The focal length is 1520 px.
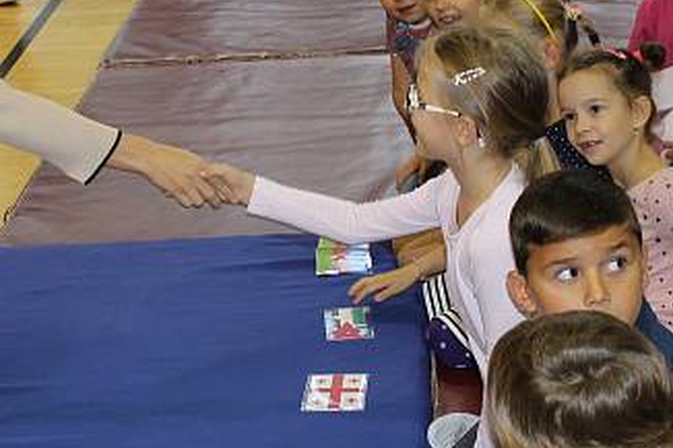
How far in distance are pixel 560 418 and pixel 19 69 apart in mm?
4929

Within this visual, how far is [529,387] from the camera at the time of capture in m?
2.11

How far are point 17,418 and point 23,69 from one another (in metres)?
3.55

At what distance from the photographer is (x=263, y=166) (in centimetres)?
473

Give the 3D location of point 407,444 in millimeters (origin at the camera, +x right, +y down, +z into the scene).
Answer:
(143, 444, 3076)

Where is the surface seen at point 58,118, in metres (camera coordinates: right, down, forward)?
(-0.60, -0.23, 3.26)

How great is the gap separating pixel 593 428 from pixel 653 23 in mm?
2793

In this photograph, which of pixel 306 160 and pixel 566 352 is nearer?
pixel 566 352

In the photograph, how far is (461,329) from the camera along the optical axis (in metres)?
3.51

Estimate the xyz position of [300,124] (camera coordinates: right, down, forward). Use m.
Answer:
(-0.12, -0.33, 5.09)

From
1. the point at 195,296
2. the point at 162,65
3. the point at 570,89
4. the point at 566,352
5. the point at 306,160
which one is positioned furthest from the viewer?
the point at 162,65

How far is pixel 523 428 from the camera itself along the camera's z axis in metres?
2.12

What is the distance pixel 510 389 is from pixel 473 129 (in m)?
0.93

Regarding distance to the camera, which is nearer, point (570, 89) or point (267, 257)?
point (570, 89)

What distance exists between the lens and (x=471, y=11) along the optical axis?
13.3 feet

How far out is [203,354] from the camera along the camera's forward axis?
350 cm

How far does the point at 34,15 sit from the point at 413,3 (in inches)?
142

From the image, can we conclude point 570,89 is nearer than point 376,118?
Yes

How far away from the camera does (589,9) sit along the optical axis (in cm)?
600

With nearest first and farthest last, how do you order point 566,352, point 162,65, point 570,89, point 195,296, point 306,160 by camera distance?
point 566,352 < point 570,89 < point 195,296 < point 306,160 < point 162,65

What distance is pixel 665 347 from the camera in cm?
258

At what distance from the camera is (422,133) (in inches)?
117

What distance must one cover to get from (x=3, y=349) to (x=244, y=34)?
2.80 meters
